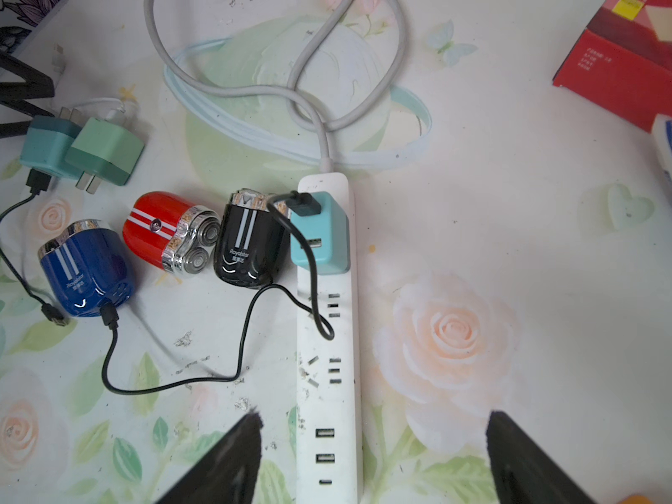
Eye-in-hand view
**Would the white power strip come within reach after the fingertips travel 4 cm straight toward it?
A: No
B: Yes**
A

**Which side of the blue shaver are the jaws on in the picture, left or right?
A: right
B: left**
A

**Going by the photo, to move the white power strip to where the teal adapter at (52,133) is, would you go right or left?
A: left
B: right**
A

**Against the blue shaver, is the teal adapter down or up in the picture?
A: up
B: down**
A

